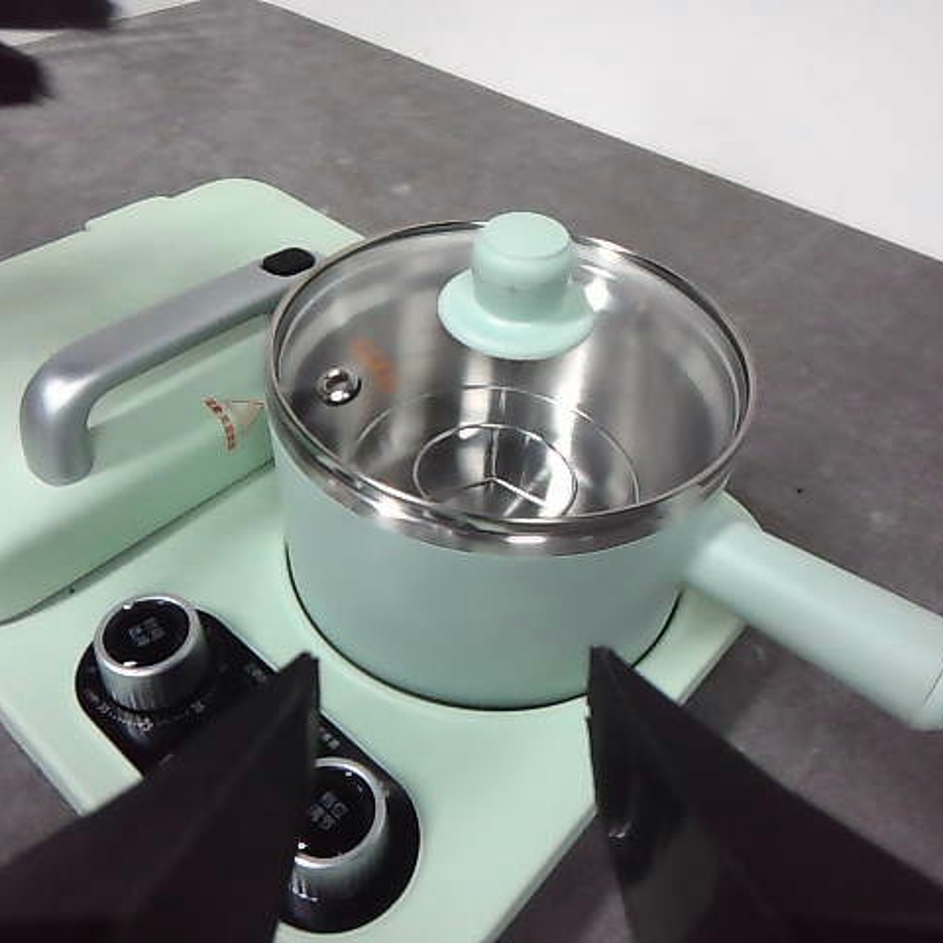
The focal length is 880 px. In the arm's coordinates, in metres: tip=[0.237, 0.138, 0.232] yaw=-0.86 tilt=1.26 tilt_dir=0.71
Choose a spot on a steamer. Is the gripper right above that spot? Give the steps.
Steamer: at (515, 452)
Going straight down, the gripper lands: below the picture
Error right in the picture: about 0.023 m
Error up in the picture: about 0.170 m
Picture right, in the arm's axes = (cos(yaw), sin(yaw)) = (cos(-0.86), sin(-0.86)) = (0.652, -0.758)
Picture up, in the arm's axes = (-sin(yaw), cos(yaw)) = (0.758, 0.652)
Move = error right * picture right + error up * picture up = 0.023 * (0.652, -0.758) + 0.170 * (0.758, 0.652) = (0.144, 0.093) m
Goal = tip + move = (0.237, 0.138) + (0.144, 0.093) = (0.381, 0.231) m
Length of the move = sqrt(0.144^2 + 0.093^2) = 0.171 m
Lined up (within 0.02 m)? 0.171 >= 0.02, so no
